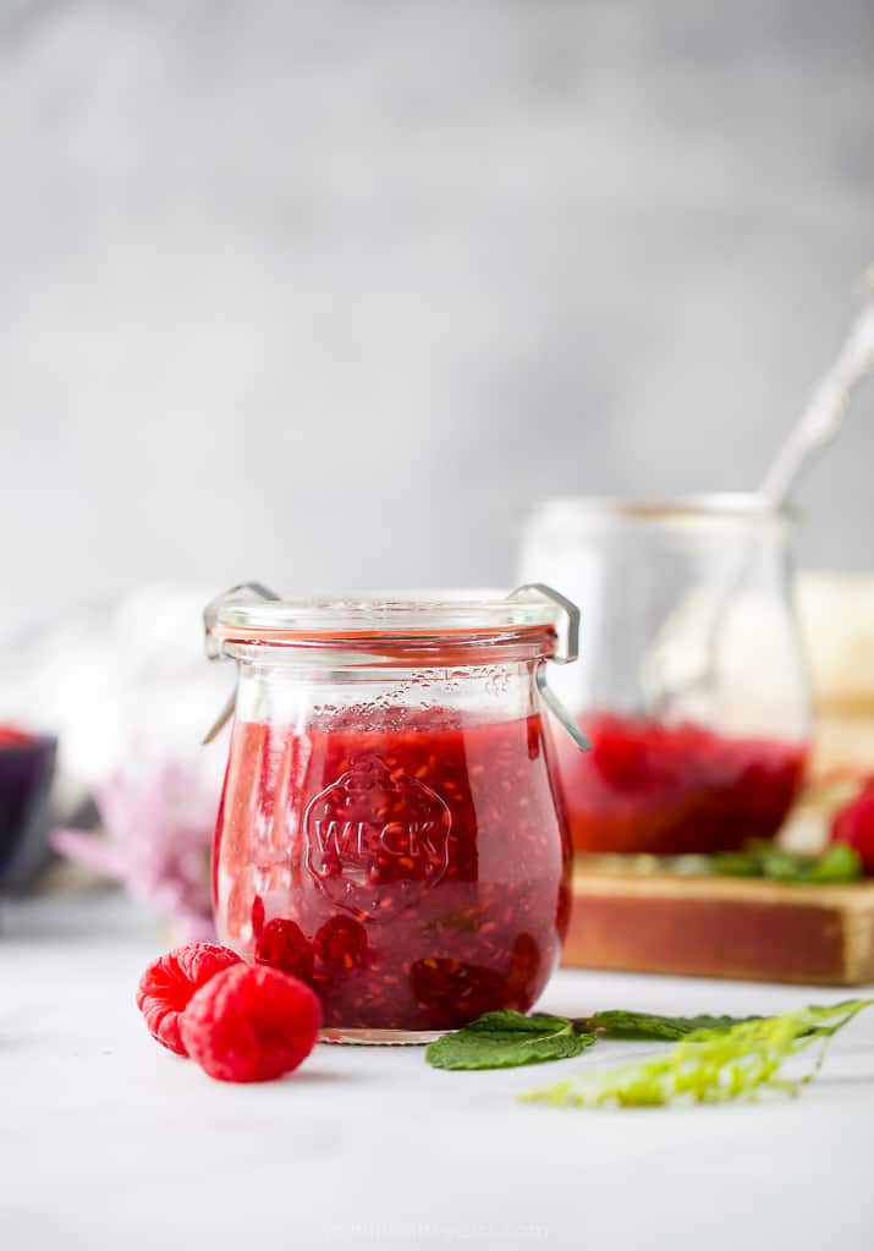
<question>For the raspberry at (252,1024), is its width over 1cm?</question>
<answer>yes</answer>
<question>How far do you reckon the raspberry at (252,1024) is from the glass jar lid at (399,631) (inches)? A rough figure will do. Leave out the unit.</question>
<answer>3</answer>
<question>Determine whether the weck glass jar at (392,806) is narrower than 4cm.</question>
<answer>no</answer>
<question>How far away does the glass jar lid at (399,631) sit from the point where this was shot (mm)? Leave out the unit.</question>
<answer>487</answer>
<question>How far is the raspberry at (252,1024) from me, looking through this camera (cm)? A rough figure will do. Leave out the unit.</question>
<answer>46</answer>
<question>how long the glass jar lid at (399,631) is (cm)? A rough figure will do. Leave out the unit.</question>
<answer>7</answer>
